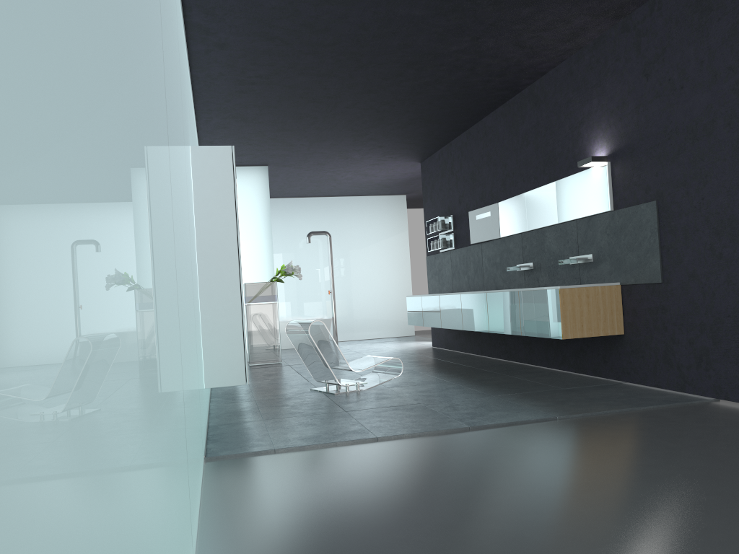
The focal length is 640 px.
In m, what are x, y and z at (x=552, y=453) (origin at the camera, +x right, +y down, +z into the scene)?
(1.21, 1.08, 4.25)

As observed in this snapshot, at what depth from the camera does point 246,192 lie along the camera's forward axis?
12328 millimetres

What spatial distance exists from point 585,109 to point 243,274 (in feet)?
23.6

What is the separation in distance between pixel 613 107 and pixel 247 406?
5054mm

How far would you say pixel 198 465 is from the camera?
374 centimetres

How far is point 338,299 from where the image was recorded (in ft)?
54.4

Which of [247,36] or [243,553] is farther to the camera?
[247,36]

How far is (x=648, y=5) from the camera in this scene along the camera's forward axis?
6194 millimetres

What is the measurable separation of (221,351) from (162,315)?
4.04m

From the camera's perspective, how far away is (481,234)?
10143 millimetres

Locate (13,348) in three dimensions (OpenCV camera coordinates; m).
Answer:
(-0.29, 0.05, 0.52)

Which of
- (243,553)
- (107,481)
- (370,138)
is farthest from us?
(370,138)

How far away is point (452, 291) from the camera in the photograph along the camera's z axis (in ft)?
38.5

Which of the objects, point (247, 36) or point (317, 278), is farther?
point (317, 278)

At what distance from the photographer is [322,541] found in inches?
116

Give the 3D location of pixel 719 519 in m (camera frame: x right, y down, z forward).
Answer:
(1.59, 1.04, 2.91)

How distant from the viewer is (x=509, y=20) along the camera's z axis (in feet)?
21.1

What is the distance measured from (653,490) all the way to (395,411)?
2957 mm

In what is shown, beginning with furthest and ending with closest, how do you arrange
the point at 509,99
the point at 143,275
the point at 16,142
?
the point at 509,99, the point at 143,275, the point at 16,142

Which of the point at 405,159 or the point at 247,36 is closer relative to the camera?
the point at 247,36

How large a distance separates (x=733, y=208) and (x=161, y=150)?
15.9ft

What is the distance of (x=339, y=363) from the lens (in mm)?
7618

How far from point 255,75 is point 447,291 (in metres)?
5.88
